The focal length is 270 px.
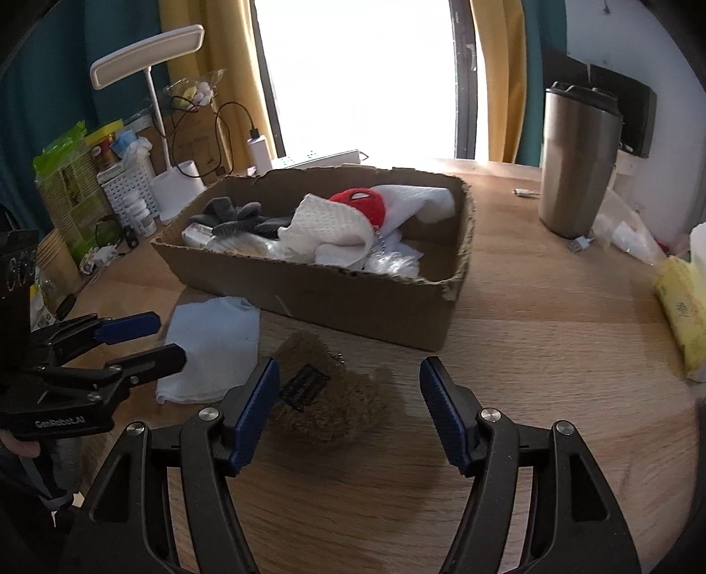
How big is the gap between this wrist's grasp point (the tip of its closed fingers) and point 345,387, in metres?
0.01

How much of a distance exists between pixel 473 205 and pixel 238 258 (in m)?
0.15

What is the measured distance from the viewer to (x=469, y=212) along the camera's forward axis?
15.3cm

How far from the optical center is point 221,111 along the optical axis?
452mm

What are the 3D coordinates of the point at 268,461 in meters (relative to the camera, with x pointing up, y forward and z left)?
(-0.100, 0.130, 0.047)

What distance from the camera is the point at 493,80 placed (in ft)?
1.89

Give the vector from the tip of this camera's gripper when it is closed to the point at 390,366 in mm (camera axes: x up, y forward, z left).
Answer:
(-13, 37, -25)

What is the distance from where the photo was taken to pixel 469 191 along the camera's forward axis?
178mm

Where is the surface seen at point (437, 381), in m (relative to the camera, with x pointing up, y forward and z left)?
(-0.036, 0.097, -0.034)

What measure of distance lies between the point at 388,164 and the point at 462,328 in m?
0.34

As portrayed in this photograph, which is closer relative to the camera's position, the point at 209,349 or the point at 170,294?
the point at 209,349

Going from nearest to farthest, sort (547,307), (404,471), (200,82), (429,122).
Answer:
(404,471) → (547,307) → (200,82) → (429,122)

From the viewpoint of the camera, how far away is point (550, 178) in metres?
0.21

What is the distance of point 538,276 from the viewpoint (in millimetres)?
199

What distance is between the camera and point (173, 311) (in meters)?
0.23

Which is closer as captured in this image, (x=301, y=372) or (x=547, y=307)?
(x=301, y=372)

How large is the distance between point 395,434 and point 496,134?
0.95 metres

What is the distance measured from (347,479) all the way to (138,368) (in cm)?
13.0

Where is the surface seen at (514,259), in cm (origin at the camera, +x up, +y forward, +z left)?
(2.7, 21.7, -15.3)

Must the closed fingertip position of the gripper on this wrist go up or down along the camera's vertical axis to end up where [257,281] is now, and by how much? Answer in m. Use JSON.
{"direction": "up", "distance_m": 0.042}

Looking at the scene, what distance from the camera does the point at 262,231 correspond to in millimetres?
202

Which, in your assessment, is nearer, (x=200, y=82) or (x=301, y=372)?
(x=301, y=372)

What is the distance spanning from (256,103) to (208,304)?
1.631 ft

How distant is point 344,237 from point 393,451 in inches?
4.71

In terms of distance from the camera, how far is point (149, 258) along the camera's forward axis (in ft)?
1.03

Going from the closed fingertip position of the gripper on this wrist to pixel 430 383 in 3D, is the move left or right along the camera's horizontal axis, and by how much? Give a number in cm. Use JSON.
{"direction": "right", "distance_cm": 3.2}

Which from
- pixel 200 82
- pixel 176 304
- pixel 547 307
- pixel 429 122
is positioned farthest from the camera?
pixel 429 122
